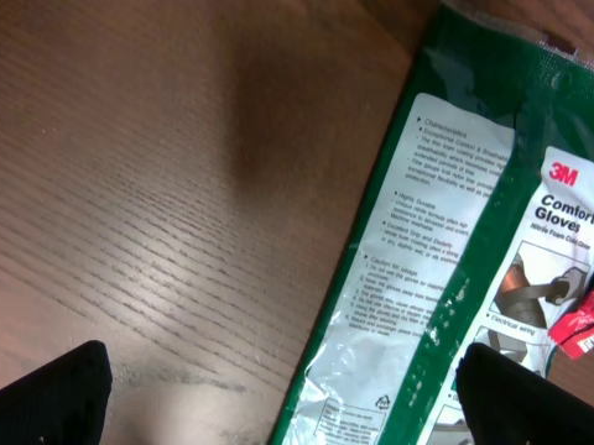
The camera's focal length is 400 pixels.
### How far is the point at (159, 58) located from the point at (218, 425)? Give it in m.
I get 0.193 m.

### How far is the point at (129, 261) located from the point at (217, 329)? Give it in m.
I get 0.057 m.

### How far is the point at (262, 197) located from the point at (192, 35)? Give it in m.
I get 0.080 m.

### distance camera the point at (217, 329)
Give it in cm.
It's about 20.8 cm away.

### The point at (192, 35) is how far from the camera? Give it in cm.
Around 17.8 cm.

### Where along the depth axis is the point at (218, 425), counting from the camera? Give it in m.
Maybe 0.220 m.

